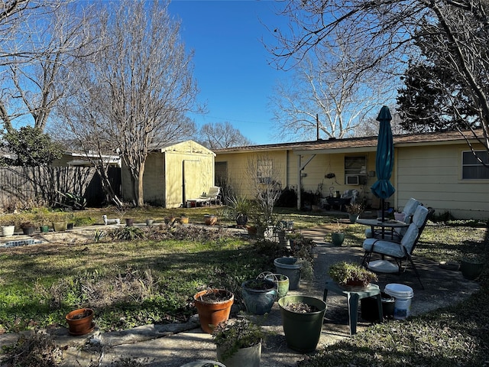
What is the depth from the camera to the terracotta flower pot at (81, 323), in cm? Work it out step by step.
Opposite edges: (65, 317), (93, 317)
Real size parallel to the image plane ≈ 24.7 cm
Size in pixels = 93 − 65 = 28 px
Focal length ≈ 310 px
Distance from the camera = focal length × real size / size in pixels = 310 × 24.7 / 28 = 273.5 cm
